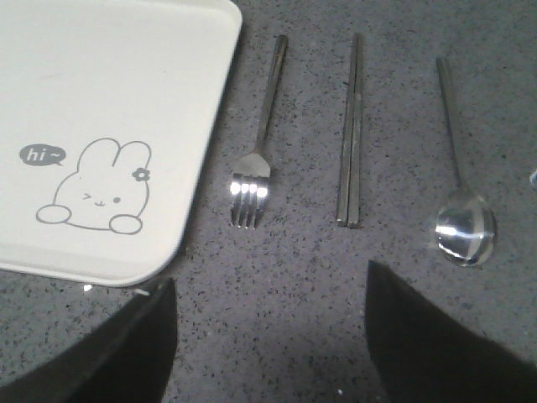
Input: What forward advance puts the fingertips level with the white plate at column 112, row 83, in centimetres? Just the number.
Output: 23.6
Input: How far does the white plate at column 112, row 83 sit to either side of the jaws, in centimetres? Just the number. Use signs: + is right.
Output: -12.5
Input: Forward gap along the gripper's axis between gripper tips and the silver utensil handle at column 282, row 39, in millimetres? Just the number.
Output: 278
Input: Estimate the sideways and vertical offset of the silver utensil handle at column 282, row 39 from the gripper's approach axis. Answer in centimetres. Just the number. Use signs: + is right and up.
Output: 0.9, 6.8
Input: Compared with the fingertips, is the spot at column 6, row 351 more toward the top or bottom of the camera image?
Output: bottom
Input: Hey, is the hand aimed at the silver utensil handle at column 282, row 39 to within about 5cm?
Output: no
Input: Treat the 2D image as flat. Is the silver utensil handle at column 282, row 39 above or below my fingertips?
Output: above
